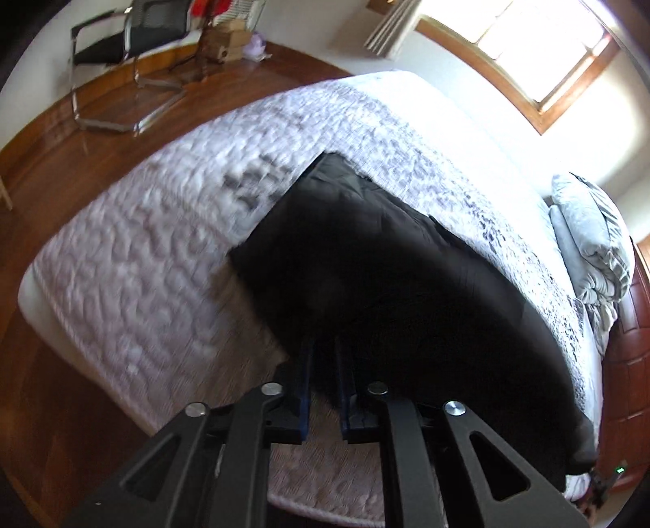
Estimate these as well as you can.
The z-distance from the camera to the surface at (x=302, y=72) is 1.550 m.
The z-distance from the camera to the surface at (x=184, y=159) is 0.210 m.
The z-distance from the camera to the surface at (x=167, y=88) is 0.927 m.
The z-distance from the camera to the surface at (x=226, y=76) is 1.189 m.
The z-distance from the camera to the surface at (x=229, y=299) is 0.177 m.
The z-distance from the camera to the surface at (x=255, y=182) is 0.231 m.
